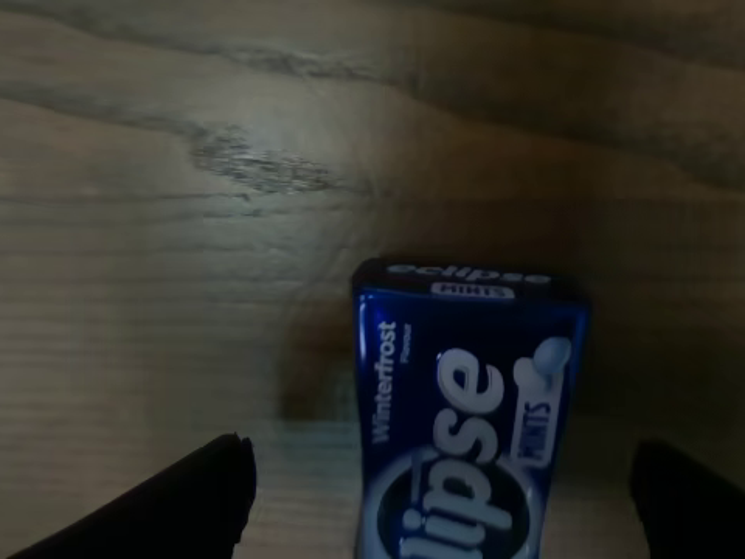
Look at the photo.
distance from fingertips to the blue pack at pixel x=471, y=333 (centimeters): 3.0
